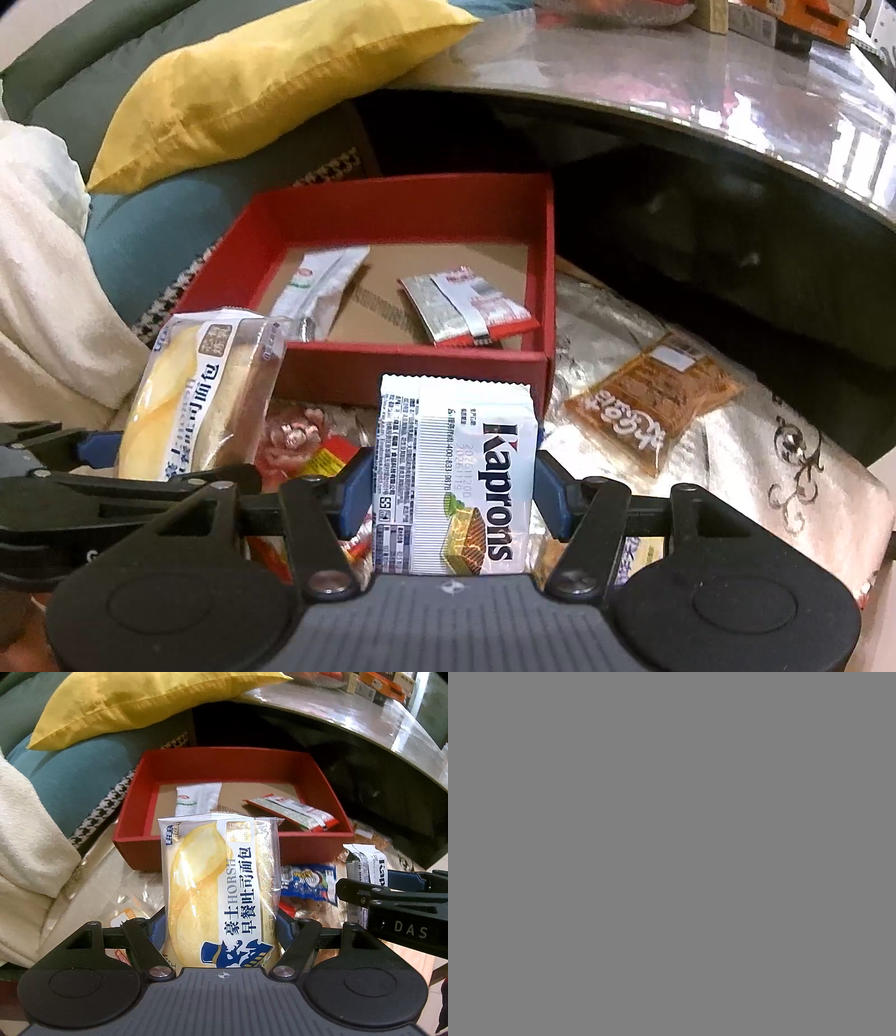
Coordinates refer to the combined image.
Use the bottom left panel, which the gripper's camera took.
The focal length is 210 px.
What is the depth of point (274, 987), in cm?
5.2
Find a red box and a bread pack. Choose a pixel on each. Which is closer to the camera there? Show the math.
Red box: at (308, 837), depth ≈ 19.9 cm
Bread pack: at (221, 885), depth ≈ 13.2 cm
Comparison: 13.2 < 19.9
Answer: bread pack
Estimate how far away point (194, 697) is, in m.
0.192
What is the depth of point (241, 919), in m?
0.125
